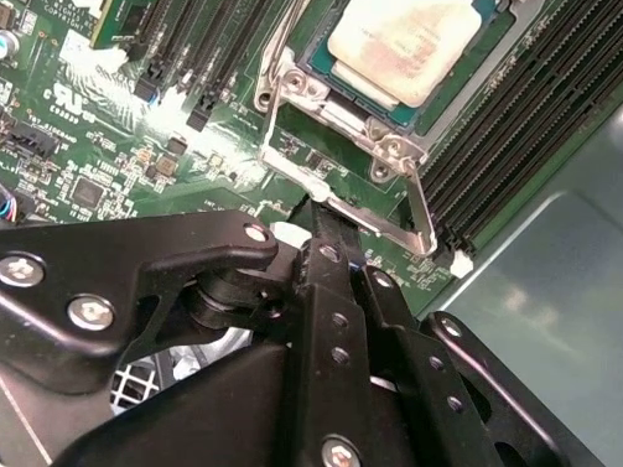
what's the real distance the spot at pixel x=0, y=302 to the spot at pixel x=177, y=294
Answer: Around 4.0 centimeters.
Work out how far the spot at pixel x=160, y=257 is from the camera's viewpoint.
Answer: Around 8.8 centimeters.
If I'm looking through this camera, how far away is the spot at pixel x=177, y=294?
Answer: Around 9.9 centimeters.
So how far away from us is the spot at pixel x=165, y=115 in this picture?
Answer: Around 19.1 centimeters.
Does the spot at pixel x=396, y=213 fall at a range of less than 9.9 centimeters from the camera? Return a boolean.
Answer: False
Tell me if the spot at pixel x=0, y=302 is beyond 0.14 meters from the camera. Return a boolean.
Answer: False
